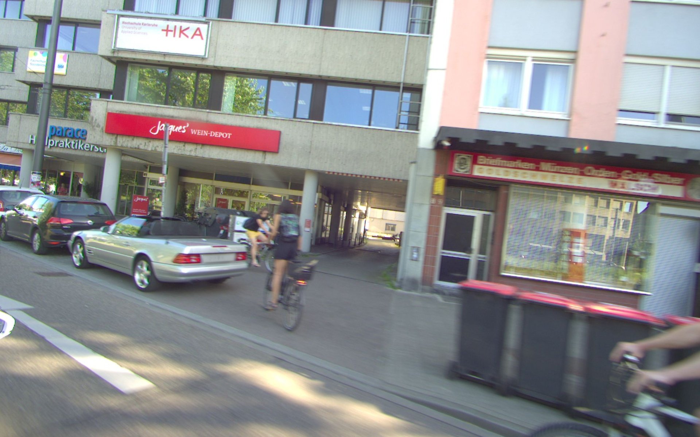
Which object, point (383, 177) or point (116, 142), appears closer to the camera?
point (383, 177)

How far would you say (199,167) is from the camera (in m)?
19.7

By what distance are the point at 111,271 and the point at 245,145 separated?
343 inches

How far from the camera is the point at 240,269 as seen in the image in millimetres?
7109

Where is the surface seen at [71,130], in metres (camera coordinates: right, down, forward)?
(-16.40, -5.55, 21.08)

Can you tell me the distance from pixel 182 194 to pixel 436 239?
687 inches

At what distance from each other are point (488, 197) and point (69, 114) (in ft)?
92.8

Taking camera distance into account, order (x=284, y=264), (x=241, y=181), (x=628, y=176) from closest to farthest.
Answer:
(x=284, y=264) → (x=628, y=176) → (x=241, y=181)

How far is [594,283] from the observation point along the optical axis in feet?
30.1

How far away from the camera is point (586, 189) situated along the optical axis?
867 cm

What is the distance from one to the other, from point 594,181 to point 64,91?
30037 mm

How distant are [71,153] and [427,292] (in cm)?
2309

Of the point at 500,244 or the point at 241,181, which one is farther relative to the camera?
the point at 241,181

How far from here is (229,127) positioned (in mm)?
15564

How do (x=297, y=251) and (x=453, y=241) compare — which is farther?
(x=453, y=241)

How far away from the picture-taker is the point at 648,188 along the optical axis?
851cm

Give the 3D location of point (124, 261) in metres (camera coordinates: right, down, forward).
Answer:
(-4.28, 0.61, 6.77)

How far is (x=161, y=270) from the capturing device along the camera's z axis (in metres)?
6.21

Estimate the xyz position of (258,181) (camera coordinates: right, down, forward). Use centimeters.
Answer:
(-565, -275, 2183)

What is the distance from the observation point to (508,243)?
9.50 meters

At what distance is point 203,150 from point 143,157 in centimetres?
495

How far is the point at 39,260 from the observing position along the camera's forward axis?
27.1 feet

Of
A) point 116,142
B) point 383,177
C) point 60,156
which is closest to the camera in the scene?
point 383,177
